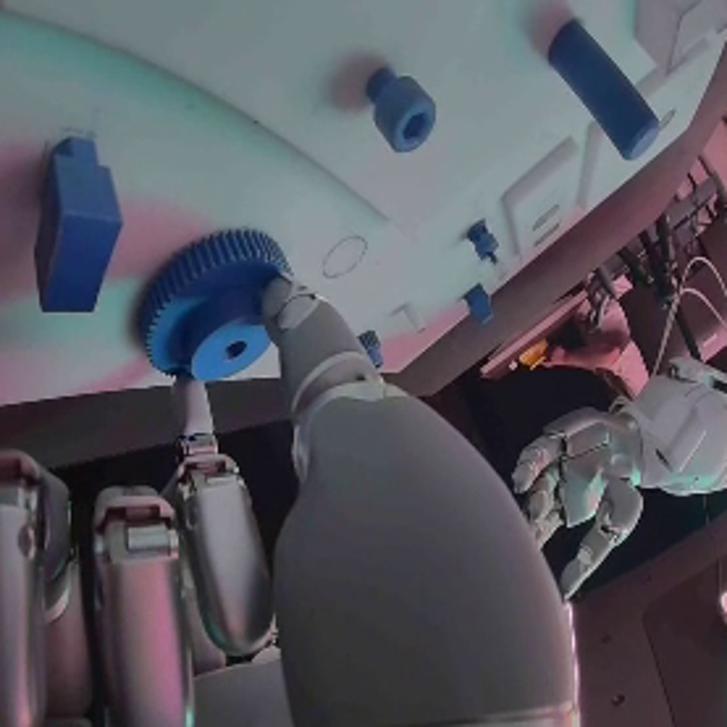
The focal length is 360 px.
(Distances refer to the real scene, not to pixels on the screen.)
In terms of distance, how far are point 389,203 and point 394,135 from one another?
51mm

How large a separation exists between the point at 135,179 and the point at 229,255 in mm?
35

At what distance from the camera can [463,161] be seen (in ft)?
0.45

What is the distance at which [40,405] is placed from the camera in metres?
0.11

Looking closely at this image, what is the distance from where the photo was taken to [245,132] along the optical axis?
8.6cm

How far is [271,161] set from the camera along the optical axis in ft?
0.32

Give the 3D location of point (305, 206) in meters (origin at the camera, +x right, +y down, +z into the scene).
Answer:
(-0.019, -0.045, 0.123)

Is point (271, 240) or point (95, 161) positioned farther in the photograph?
point (271, 240)

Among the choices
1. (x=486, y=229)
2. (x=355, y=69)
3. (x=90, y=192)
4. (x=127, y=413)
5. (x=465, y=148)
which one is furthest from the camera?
(x=486, y=229)

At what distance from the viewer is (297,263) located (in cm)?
14.7

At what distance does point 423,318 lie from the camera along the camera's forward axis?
305 millimetres

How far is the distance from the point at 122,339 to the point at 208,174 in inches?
2.50

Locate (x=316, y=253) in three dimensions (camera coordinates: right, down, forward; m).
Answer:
(-0.019, -0.038, 0.149)

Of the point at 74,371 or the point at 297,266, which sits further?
the point at 297,266

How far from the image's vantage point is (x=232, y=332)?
115 millimetres

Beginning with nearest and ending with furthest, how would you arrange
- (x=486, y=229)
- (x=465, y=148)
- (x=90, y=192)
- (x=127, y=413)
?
(x=90, y=192), (x=465, y=148), (x=127, y=413), (x=486, y=229)

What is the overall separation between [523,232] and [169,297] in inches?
9.21

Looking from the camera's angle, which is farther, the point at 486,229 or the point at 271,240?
the point at 486,229

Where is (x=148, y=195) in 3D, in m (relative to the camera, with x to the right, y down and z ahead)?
(-0.054, -0.039, 0.080)

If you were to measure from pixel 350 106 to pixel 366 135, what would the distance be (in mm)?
12

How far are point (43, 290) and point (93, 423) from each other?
0.430 feet

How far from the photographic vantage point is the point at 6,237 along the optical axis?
57 mm

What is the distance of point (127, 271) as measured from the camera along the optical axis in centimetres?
9.3
